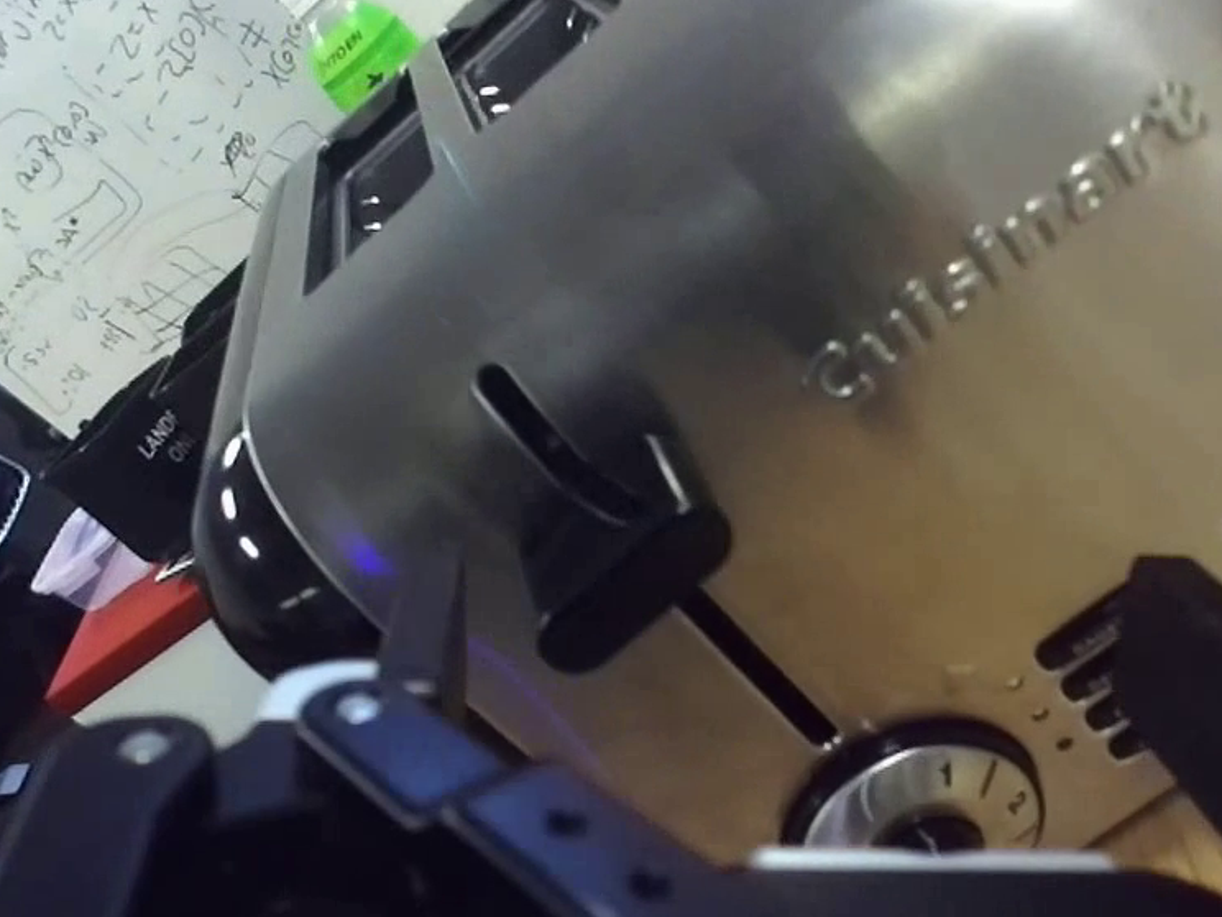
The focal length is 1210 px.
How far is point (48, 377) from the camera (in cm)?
148.6
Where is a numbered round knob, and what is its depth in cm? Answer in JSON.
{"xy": [917, 787], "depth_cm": 21.5}
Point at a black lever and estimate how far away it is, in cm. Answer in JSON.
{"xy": [629, 574], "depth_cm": 17.7}
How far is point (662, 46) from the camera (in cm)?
18.6
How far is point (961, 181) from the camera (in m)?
0.171
